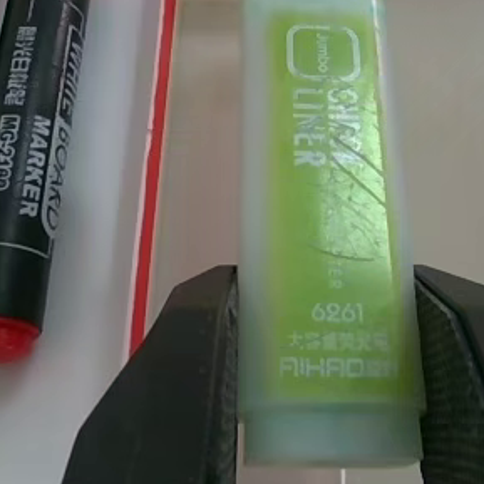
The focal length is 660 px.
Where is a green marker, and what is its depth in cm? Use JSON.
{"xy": [330, 362], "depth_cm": 8.4}
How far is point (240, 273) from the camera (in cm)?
9.3
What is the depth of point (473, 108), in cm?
14.8
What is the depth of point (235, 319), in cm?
8.8
